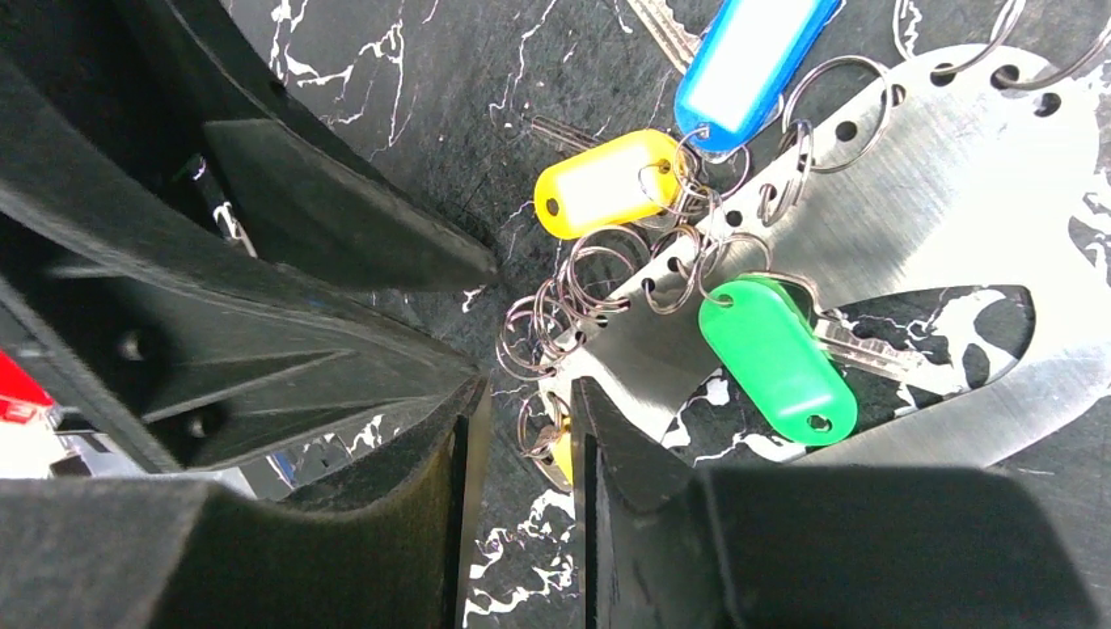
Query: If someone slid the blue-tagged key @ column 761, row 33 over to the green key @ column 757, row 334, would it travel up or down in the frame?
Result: down
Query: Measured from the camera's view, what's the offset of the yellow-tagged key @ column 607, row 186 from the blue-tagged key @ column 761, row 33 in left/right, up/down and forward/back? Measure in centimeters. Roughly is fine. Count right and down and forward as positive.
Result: [-3, 3, 3]
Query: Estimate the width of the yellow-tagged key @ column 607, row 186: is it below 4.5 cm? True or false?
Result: true
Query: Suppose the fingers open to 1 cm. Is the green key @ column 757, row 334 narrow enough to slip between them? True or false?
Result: false
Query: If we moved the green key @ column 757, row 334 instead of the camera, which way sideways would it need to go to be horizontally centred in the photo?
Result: left
